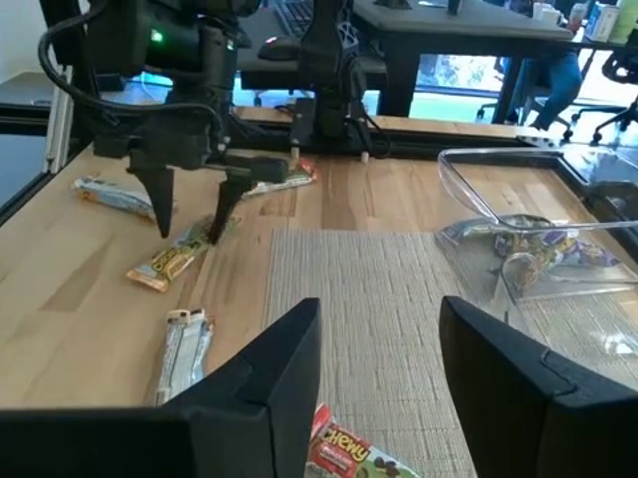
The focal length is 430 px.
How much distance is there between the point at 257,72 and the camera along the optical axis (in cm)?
87.4

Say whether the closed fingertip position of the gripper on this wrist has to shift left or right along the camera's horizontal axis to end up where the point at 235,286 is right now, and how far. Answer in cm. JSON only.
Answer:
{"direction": "left", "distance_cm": 9.7}

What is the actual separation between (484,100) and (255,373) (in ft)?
12.274

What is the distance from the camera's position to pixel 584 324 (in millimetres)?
400

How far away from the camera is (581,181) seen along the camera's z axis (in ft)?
2.033

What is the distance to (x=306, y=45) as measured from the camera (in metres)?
0.585

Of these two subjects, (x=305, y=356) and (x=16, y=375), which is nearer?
(x=305, y=356)

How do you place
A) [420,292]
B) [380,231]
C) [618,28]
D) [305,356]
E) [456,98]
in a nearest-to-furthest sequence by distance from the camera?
[305,356] < [420,292] < [380,231] < [618,28] < [456,98]

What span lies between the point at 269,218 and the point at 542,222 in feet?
1.121

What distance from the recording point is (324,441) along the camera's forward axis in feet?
0.946

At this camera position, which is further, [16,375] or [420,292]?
[420,292]

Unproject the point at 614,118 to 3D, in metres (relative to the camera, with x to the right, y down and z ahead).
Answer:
(2.203, -0.897, 3.081)

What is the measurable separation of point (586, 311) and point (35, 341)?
0.503 meters

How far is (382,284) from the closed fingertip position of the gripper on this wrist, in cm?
33.4

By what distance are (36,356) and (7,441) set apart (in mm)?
378

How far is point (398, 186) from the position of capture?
0.606 m

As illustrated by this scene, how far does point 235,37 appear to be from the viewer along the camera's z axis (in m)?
0.429

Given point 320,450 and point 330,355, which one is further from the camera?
point 330,355

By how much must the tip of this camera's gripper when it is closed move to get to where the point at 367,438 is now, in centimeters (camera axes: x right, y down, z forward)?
(1.9, 12.3, 19.5)

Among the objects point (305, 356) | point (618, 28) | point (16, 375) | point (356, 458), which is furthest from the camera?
point (618, 28)

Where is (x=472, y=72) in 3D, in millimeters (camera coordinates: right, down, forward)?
(1207, -1310, 3322)

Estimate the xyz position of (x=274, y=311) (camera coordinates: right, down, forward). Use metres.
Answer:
(-0.040, 0.067, 0.401)

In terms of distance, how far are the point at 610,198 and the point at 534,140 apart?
7.56 inches

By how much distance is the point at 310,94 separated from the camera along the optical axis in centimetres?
92.8

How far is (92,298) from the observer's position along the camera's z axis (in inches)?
15.93

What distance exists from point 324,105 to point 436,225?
0.852 feet

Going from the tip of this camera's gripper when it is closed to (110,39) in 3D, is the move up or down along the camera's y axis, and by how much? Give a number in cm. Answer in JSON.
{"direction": "up", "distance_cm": 17.4}
